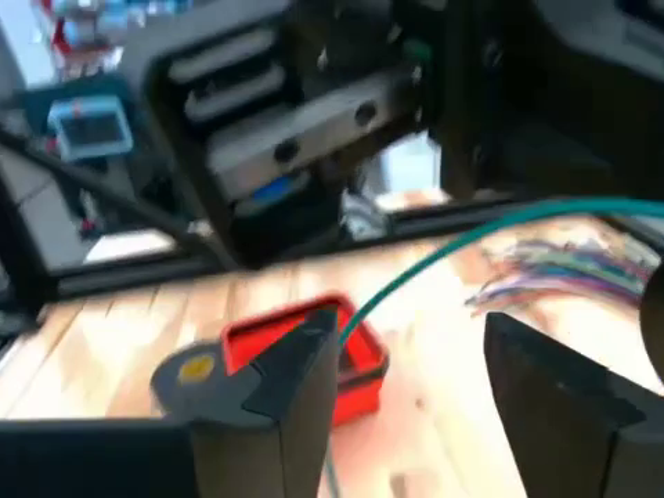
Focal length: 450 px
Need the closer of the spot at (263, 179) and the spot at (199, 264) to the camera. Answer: spot at (263, 179)
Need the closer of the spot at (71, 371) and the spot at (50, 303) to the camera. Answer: spot at (71, 371)
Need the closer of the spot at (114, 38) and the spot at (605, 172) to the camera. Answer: spot at (605, 172)
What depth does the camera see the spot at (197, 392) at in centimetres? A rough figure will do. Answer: 38
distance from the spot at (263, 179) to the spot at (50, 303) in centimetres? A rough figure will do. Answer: 59
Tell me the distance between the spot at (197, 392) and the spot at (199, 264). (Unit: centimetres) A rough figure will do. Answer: 24
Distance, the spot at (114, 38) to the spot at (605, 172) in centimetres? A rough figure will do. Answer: 257
